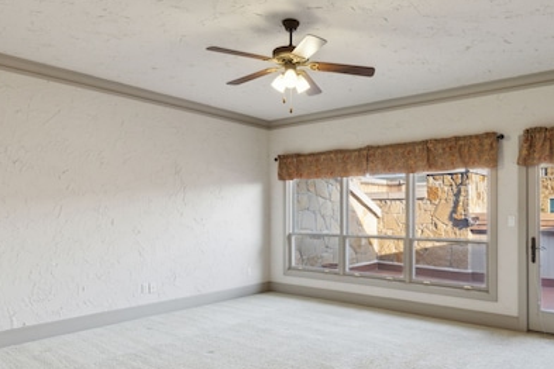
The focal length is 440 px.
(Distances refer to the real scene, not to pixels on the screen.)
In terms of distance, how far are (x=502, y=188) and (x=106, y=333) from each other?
4.42 m

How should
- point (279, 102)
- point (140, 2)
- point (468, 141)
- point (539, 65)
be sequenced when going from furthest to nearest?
point (279, 102) > point (468, 141) > point (539, 65) > point (140, 2)

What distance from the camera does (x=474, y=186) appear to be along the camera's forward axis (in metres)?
4.81

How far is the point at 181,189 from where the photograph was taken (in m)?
5.81

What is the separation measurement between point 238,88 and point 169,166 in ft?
4.47

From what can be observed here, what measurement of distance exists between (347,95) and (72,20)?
2885 mm

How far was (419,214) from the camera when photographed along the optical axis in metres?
5.34

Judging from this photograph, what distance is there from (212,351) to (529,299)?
3.19 m

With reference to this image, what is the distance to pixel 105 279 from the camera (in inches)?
200

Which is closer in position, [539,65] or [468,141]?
[539,65]

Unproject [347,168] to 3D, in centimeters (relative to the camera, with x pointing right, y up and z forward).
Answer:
(96, 21, 583)

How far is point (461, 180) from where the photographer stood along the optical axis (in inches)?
194

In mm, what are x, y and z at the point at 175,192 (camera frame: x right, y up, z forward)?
(-1227, -106, 5756)

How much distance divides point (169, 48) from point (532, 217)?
3863mm

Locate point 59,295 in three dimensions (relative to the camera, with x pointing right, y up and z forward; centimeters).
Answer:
(-214, -112, 476)

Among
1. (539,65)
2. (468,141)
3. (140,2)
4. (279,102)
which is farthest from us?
(279,102)

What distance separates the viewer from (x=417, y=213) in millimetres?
5356

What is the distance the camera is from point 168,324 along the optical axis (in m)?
5.00

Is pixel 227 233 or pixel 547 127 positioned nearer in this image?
pixel 547 127

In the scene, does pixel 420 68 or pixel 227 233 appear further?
pixel 227 233

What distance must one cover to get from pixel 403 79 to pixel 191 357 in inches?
135

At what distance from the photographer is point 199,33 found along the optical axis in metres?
3.71

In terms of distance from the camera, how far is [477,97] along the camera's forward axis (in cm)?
471
